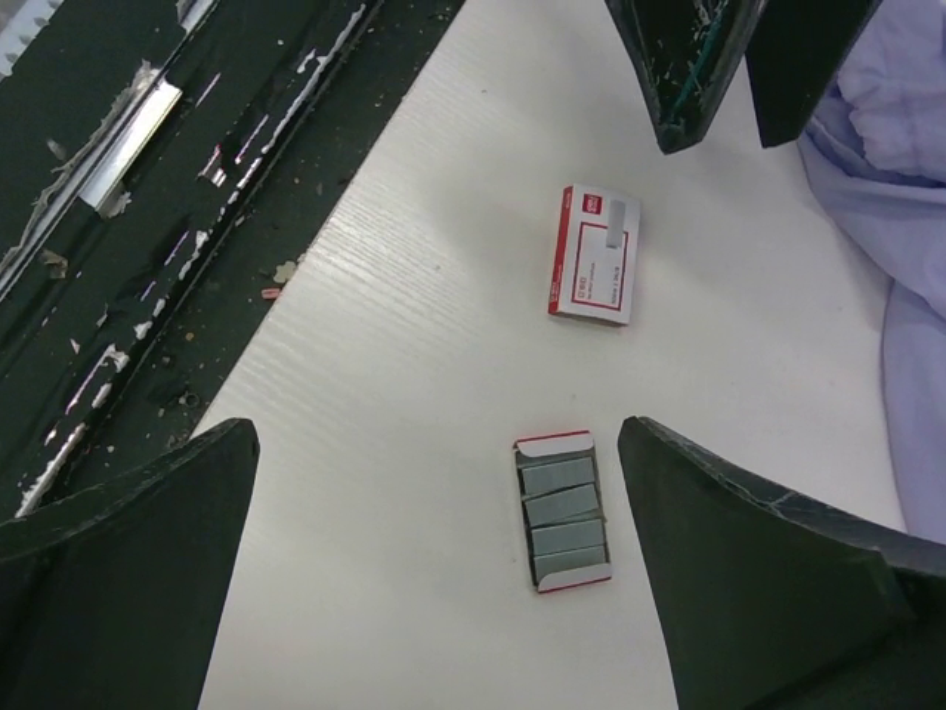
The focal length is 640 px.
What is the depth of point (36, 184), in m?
0.284
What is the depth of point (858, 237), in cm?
35.5
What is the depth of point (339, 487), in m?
0.300
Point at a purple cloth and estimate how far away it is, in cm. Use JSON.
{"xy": [936, 147], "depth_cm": 30.8}
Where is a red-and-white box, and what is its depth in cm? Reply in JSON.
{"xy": [596, 247], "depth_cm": 32.5}
